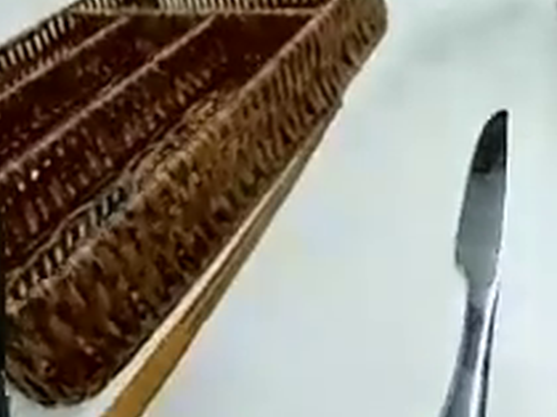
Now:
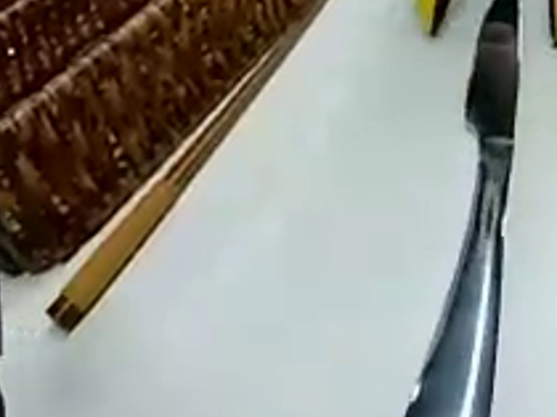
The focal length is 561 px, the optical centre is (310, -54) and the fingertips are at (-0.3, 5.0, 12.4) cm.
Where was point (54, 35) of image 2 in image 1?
[66, 177]
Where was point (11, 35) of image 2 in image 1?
[27, 181]
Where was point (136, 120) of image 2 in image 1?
[151, 270]
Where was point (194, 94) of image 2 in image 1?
[203, 239]
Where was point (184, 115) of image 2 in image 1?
[194, 259]
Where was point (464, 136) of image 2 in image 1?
[453, 276]
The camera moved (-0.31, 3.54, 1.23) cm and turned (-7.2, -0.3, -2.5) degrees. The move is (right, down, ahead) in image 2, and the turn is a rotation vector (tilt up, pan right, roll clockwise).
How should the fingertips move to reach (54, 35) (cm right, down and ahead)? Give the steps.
Same point in image 1: (66, 177)
Lens distortion: too large to triangulate
Estimated depth ≈ 24.1 cm
Right of the camera ≈ -12.0 cm
Down from the camera ≈ 4.2 cm
Offset = (right, down, depth) - fingertips = (-12.0, 4.2, 24.1) - (-0.3, 5.0, 12.4) = (-11.7, -0.8, 11.7) cm
Would the fingertips close on that exact spot? no
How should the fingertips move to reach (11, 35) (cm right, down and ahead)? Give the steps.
Same point in image 1: (27, 181)
Lens distortion: too large to triangulate
Estimated depth ≈ 22.0 cm
Right of the camera ≈ -13.2 cm
Down from the camera ≈ 3.9 cm
Offset = (right, down, depth) - fingertips = (-13.2, 3.9, 22.0) - (-0.3, 5.0, 12.4) = (-12.9, -1.1, 9.6) cm
Would the fingertips close on that exact spot? no
